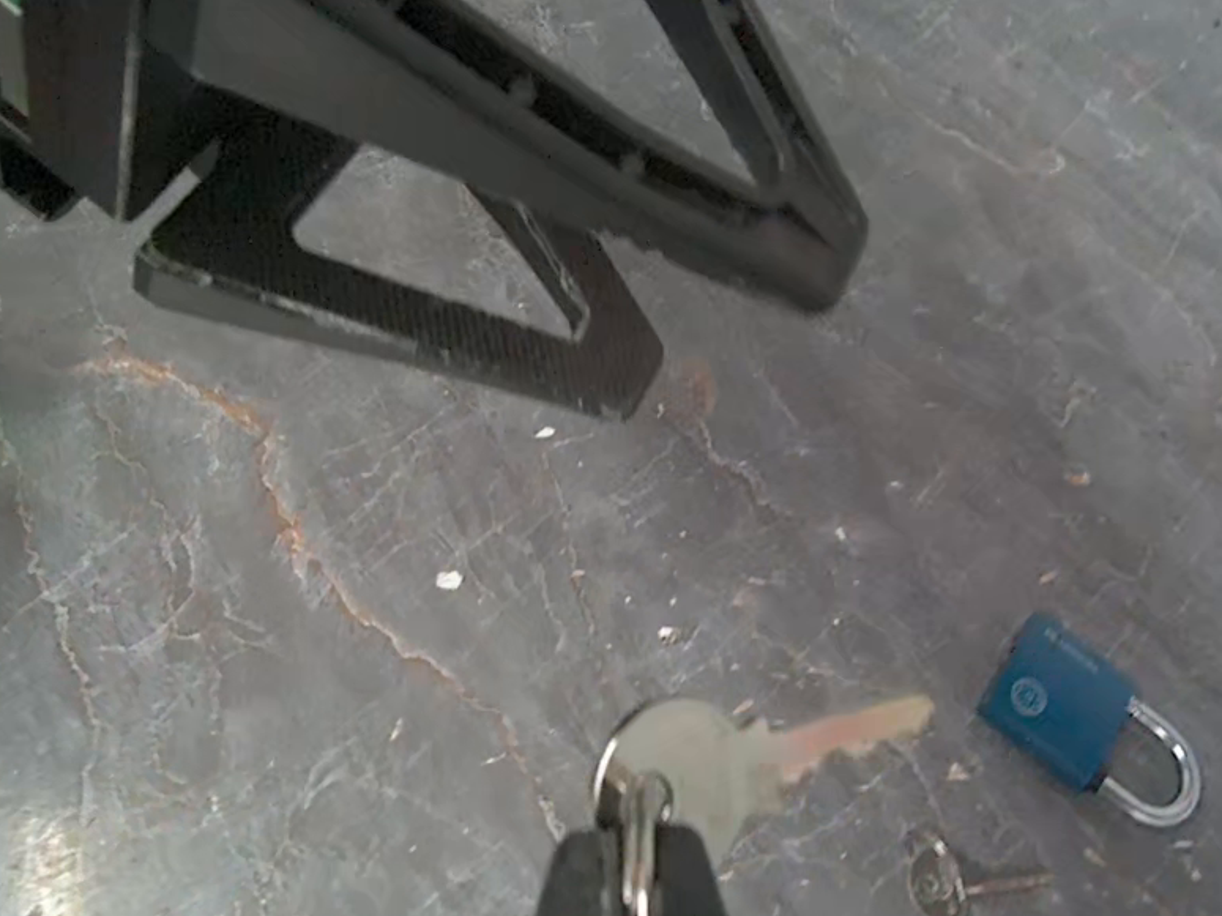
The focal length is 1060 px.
Would a 0.01 m slot accommodate the padlock widthwise? Yes or no? No
what depth is the small metal key seen at 946,888 at
I need it in m. Roughly is fine. 0.30
Taking depth into account, what's the distance between the small metal key seen at 946,888 and the padlock seen at 1061,705 (m)? Roughly is fine. 0.06
Give me the depth of the padlock. I need it in m. Roughly is fine. 0.32
